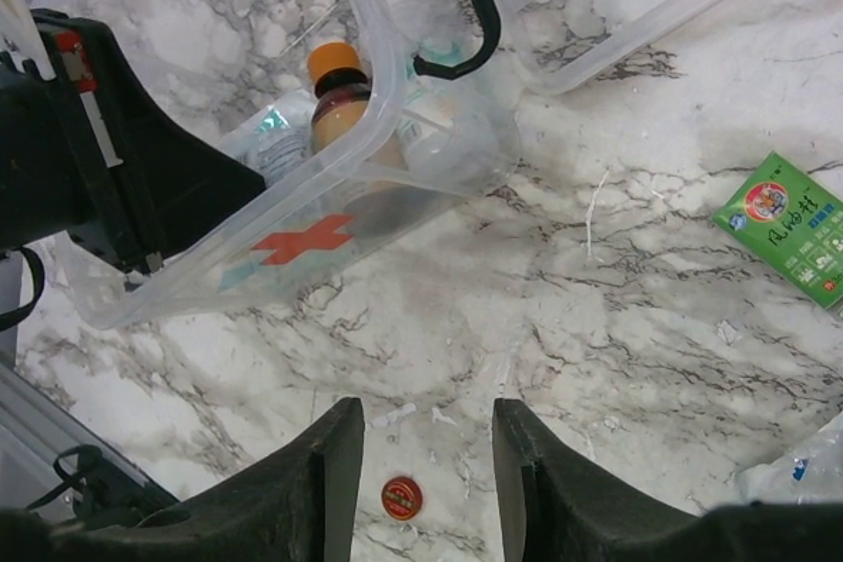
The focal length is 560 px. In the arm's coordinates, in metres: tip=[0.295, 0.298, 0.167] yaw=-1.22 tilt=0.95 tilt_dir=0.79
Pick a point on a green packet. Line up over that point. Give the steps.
Green packet: pixel (829, 251)
Spot straight below the gripper: (590, 360)
Offset right in the image ≈ 0.098 m
Offset up in the image ≈ 0.046 m
Image right, in the arm's axes = (cos(yaw), sin(yaw)) = (cos(-1.22), sin(-1.22)) = (0.344, -0.939)
Image up, in the arm's axes = (-sin(yaw), cos(yaw)) = (0.939, 0.344)
Move = offset right × image right + offset up × image up = 0.098 × (0.344, -0.939) + 0.046 × (0.939, 0.344) = (0.077, -0.076) m
Target = tip + move = (0.295, 0.298) + (0.077, -0.076) = (0.372, 0.222) m
Distance to move = √(0.077² + (-0.076)²) = 0.108 m
Lined up before moving (within 0.02 m)? 0.108 ≥ 0.02, so no
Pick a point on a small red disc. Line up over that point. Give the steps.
Small red disc: pixel (401, 494)
Spot straight below the gripper: (590, 360)
Offset right in the image ≈ -0.112 m
Offset up in the image ≈ -0.086 m
Image right, in the arm's axes = (cos(yaw), sin(yaw)) = (cos(-1.22), sin(-1.22)) = (0.344, -0.939)
Image up, in the arm's axes = (-sin(yaw), cos(yaw)) = (0.939, 0.344)
Move = offset right × image right + offset up × image up = -0.112 × (0.344, -0.939) + (-0.086) × (0.939, 0.344) = (-0.119, 0.076) m
Target = tip + move = (0.295, 0.298) + (-0.119, 0.076) = (0.176, 0.374) m
Distance to move = √((-0.119)² + 0.076²) = 0.141 m
Lined up before moving (within 0.02 m)? 0.141 ≥ 0.02, so no
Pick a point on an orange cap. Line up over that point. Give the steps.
Orange cap: pixel (331, 57)
Spot straight below the gripper: (590, 360)
Offset right in the image ≈ -0.126 m
Offset up in the image ≈ 0.158 m
Image right, in the arm's axes = (cos(yaw), sin(yaw)) = (cos(-1.22), sin(-1.22)) = (0.344, -0.939)
Image up, in the arm's axes = (-sin(yaw), cos(yaw)) = (0.939, 0.344)
Move = offset right × image right + offset up × image up = -0.126 × (0.344, -0.939) + 0.158 × (0.939, 0.344) = (0.105, 0.173) m
Target = tip + move = (0.295, 0.298) + (0.105, 0.173) = (0.400, 0.471) m
Distance to move = √(0.105² + 0.173²) = 0.202 m
Lined up before moving (within 0.02 m)? 0.202 ≥ 0.02, so no
